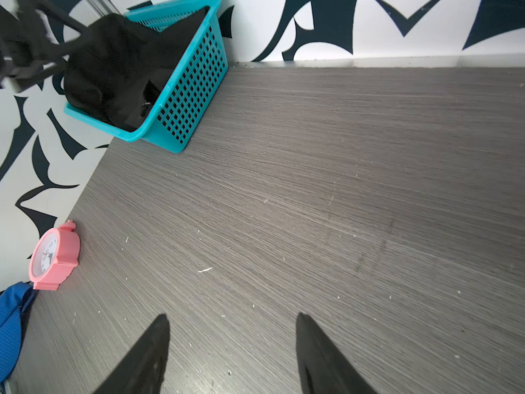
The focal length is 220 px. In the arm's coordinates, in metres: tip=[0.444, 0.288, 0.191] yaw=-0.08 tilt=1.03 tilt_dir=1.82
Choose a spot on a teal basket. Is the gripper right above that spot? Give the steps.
Teal basket: pixel (192, 89)
Going straight down, the gripper lands at: (310, 322)
Offset right in the image ≈ -0.126 m
Offset up in the image ≈ 0.326 m
Image right, in the arm's axes = (cos(yaw), sin(yaw)) = (cos(-0.08), sin(-0.08)) = (0.997, -0.080)
Image up, in the arm's axes = (-sin(yaw), cos(yaw)) = (0.080, 0.997)
Move = offset right × image right + offset up × image up = -0.126 × (0.997, -0.080) + 0.326 × (0.080, 0.997) = (-0.100, 0.335) m
Goal = tip + move = (0.444, 0.288) + (-0.100, 0.335) = (0.344, 0.623) m
Distance to move = √((-0.100)² + 0.335²) = 0.350 m
Lined up (within 0.02 m)? 0.350 ≥ 0.02, so no
